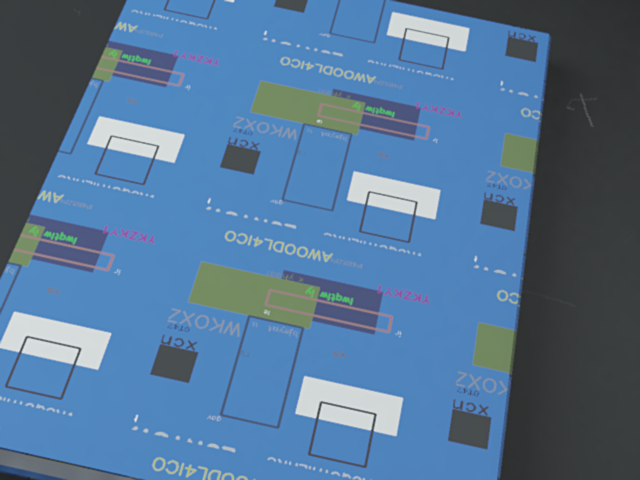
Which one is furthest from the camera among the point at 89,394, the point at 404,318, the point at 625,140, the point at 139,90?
the point at 625,140

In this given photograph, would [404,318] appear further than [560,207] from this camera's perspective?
No

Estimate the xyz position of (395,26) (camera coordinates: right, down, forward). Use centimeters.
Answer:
(3.0, -8.4, 55.7)

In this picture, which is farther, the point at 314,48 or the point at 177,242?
the point at 314,48

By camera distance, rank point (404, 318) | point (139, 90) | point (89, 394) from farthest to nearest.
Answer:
1. point (139, 90)
2. point (404, 318)
3. point (89, 394)

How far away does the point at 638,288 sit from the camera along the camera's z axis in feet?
1.632

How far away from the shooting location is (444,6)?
591 millimetres

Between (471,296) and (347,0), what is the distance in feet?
0.505

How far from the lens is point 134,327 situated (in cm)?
44.3

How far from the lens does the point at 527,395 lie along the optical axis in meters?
0.460

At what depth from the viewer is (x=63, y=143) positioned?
0.492 m

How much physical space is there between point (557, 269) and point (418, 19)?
0.124 meters

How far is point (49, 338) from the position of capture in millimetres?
436

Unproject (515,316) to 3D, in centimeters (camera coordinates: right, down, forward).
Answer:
(6.4, 2.5, 46.4)

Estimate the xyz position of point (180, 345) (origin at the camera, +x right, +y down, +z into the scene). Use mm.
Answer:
(-43, 33, 440)

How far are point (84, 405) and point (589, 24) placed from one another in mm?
288

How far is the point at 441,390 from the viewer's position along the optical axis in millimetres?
440

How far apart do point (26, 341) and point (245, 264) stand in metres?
0.076

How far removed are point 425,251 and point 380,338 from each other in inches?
1.65

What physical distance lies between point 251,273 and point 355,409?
6.1 cm

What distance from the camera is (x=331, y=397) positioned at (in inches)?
17.07

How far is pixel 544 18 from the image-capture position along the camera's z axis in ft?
1.947
